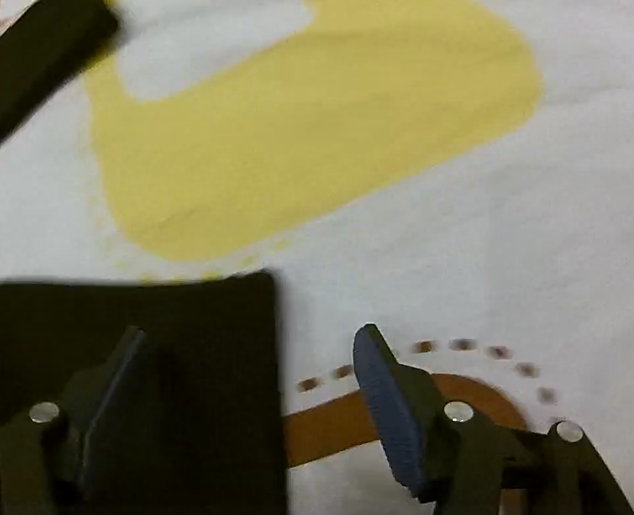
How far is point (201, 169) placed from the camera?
6.13 inches

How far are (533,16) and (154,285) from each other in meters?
0.234

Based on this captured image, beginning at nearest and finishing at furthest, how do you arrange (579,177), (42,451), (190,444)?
(42,451), (190,444), (579,177)

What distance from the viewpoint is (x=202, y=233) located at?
147 millimetres

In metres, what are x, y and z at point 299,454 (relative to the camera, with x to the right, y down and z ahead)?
(-0.003, 0.063, 0.118)

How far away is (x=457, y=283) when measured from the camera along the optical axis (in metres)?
0.134

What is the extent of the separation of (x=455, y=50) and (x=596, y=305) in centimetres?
12.7

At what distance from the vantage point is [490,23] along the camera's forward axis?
170mm

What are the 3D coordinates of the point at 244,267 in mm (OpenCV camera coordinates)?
(-25, 3, 141)

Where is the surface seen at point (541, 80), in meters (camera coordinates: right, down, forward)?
(0.110, -0.080, 0.157)

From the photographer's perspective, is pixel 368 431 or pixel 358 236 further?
pixel 358 236

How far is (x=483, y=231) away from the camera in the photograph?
0.139 metres

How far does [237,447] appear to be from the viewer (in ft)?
0.388

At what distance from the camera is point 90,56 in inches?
7.55

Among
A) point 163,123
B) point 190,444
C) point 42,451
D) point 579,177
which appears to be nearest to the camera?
point 42,451

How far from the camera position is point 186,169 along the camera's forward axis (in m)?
0.156

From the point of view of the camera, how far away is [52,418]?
65mm

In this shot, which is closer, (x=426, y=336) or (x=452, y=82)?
(x=426, y=336)

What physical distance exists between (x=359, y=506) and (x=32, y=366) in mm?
133

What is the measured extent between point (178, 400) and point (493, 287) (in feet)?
0.372

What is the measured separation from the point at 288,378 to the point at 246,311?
27mm

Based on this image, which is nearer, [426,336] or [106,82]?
[426,336]

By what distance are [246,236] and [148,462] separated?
0.290 feet
